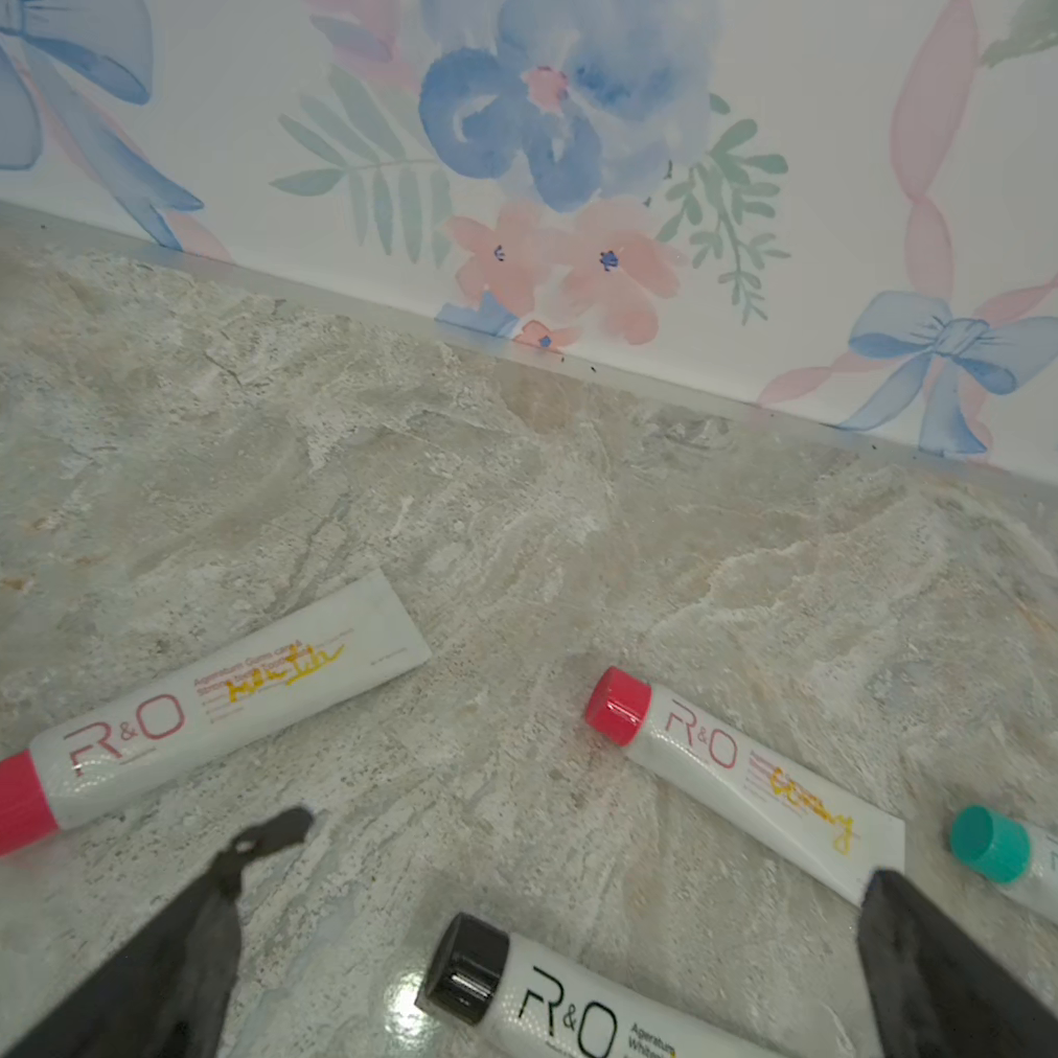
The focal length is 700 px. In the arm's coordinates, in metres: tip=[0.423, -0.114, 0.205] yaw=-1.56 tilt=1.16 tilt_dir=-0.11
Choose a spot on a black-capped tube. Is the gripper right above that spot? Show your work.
Black-capped tube: at (606, 1029)
Spot straight below the gripper: (407, 1007)
Gap right in the picture ≈ 0.064 m
Gap up in the picture ≈ -0.007 m
Picture right, in the arm's axes = (cos(yaw), sin(yaw)) = (cos(-1.56), sin(-1.56)) = (0.011, -1.000)
Picture up, in the arm's axes = (-sin(yaw), cos(yaw)) = (1.000, 0.011)
Move = gap right * picture right + gap up * picture up = 0.064 * (0.011, -1.000) + (-0.007) * (1.000, 0.011) = (-0.006, -0.064) m
Target = tip + move = (0.423, -0.114) + (-0.006, -0.064) = (0.417, -0.178) m
Length of the move = sqrt((-0.006)^2 + (-0.064)^2) = 0.064 m
Lined up (within 0.02 m)? 0.064 >= 0.02, so no
